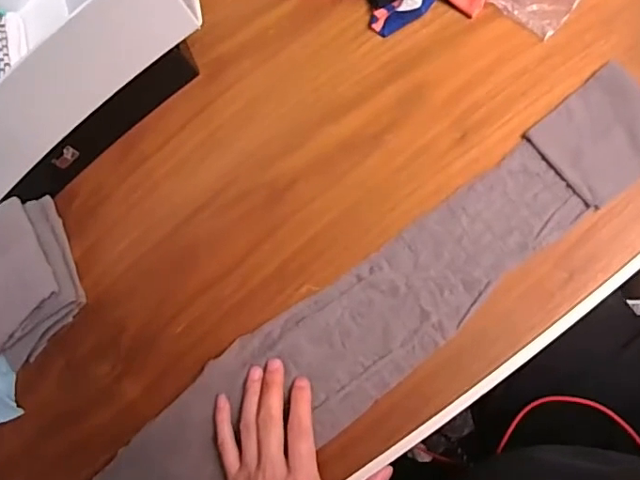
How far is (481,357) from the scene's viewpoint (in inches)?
17.96

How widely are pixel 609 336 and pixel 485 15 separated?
1.200 feet

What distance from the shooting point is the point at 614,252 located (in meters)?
0.441

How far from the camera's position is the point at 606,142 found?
17.95 inches

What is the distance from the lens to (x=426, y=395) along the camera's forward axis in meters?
0.463

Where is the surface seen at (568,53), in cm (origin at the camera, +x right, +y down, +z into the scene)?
(22.7, -17.5, 48.2)

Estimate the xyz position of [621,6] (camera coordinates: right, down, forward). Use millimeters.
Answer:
(283, -230, 473)

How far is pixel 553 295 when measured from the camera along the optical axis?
0.448m

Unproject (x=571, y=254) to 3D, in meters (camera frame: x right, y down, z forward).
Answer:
(0.209, 0.014, 0.451)

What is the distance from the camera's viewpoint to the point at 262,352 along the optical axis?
0.504 meters

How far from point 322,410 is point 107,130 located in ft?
1.146

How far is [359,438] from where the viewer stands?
469mm

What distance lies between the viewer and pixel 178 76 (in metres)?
0.579

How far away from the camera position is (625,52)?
46.5cm
